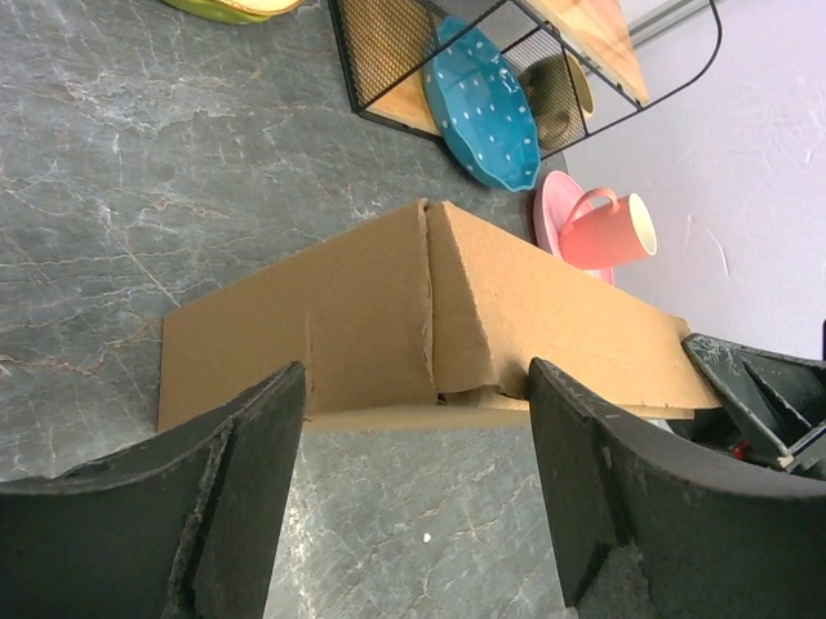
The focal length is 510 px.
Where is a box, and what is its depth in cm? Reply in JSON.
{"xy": [417, 316], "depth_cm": 14.6}
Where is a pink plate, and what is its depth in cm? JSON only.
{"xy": [560, 192], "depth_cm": 68.0}
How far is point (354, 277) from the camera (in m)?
0.165
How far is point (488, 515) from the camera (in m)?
0.427
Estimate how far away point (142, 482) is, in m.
0.066
